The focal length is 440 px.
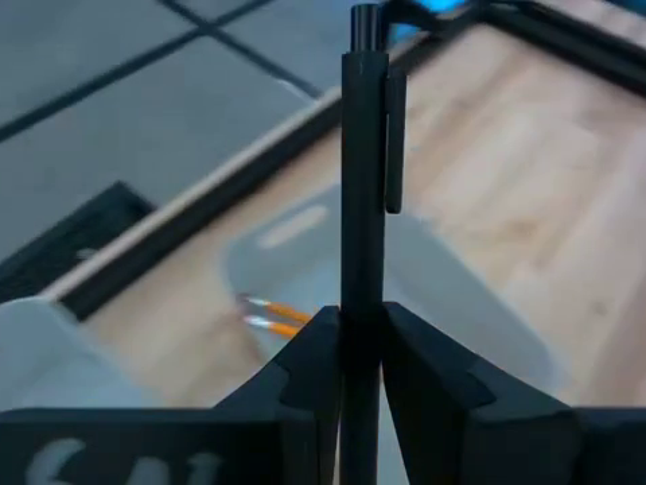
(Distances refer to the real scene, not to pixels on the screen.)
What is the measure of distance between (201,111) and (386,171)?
174.3 cm

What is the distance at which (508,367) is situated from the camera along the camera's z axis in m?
0.296

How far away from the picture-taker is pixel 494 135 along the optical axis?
0.484 meters

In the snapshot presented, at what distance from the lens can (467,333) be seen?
31.9 centimetres

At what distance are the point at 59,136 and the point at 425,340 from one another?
186.2cm

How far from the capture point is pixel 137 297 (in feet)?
1.148

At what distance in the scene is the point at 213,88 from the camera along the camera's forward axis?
5.808 feet

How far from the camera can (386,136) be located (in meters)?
0.094

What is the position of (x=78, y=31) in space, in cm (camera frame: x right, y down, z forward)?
(-110.1, -94.9, 194.4)

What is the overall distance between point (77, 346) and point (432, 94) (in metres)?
0.446

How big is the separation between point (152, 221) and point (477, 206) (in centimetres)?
30.2

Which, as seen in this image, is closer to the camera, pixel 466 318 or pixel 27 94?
pixel 466 318

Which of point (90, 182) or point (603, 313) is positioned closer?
point (603, 313)

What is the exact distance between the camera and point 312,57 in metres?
1.915

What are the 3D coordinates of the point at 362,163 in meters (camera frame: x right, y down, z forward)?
(0.008, -0.017, 0.094)

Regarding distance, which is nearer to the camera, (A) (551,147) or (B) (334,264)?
(B) (334,264)

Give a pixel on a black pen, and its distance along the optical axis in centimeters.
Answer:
(364,160), 9.3 centimeters

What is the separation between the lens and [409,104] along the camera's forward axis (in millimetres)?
504
